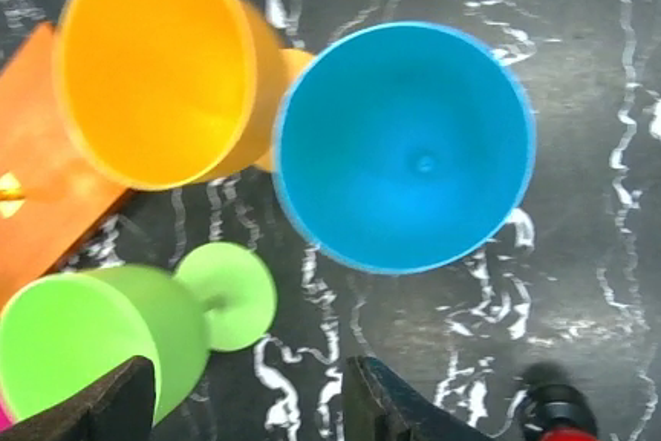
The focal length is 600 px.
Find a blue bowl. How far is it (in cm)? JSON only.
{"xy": [406, 135], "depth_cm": 29.0}
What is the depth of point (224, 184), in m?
0.394
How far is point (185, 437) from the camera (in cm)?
44.1
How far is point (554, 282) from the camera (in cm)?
34.3
